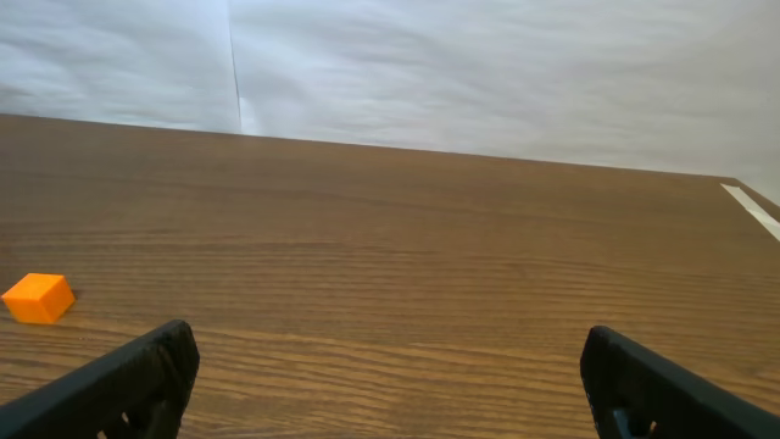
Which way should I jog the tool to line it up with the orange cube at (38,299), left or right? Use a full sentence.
Horizontally, the orange cube at (38,299) is offset from the gripper to the left.

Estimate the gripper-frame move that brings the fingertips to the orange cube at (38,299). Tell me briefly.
You'd move 25.5cm left, 10.9cm down and 14.7cm forward.

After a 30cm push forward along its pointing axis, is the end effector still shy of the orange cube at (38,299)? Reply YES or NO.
NO

